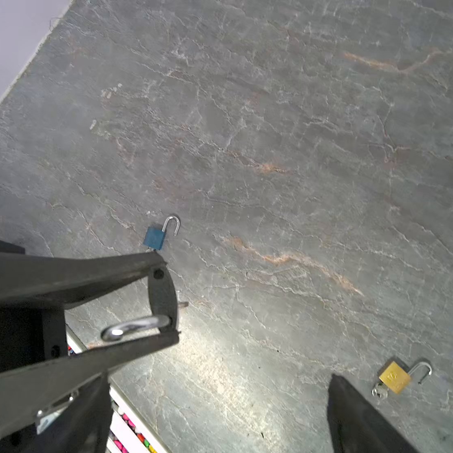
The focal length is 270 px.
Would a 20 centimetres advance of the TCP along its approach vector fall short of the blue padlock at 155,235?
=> Yes
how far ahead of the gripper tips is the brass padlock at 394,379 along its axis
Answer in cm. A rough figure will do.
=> 14
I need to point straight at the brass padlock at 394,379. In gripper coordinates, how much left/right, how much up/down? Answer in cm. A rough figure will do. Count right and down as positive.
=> 20, 18
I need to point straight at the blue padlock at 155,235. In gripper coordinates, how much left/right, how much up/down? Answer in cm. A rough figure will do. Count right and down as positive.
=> -8, 8
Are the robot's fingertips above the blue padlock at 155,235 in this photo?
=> No
